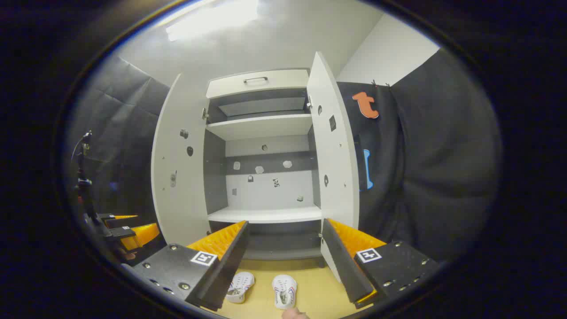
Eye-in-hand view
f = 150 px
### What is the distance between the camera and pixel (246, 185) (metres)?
0.797

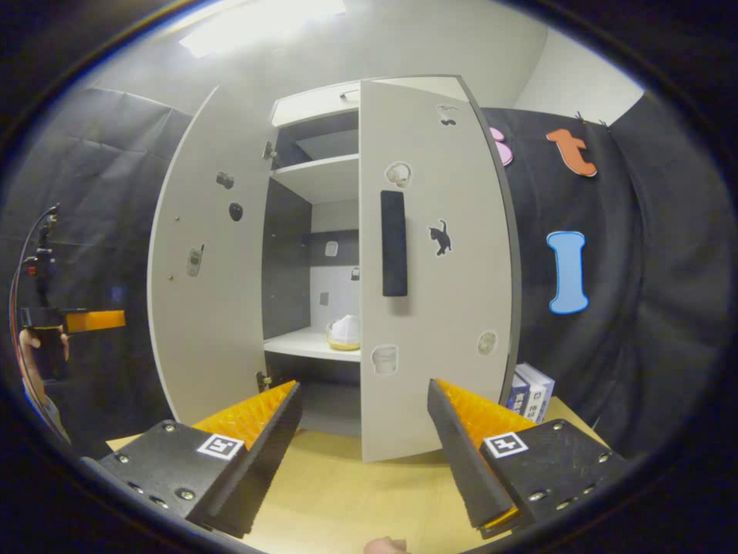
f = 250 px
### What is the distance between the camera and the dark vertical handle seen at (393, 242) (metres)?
0.312

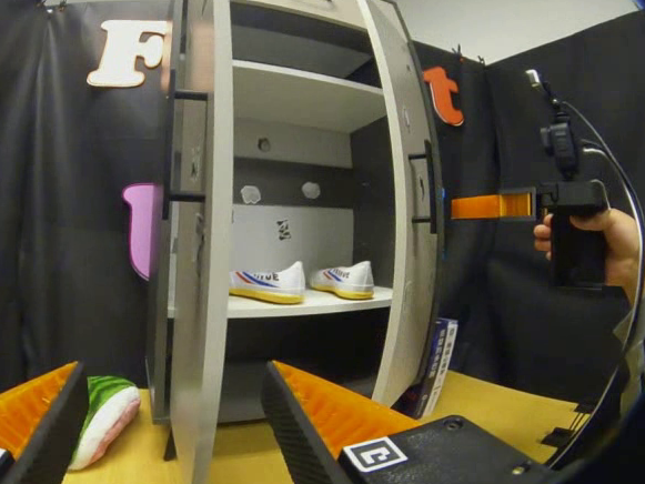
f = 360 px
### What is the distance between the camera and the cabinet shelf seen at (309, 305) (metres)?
0.557

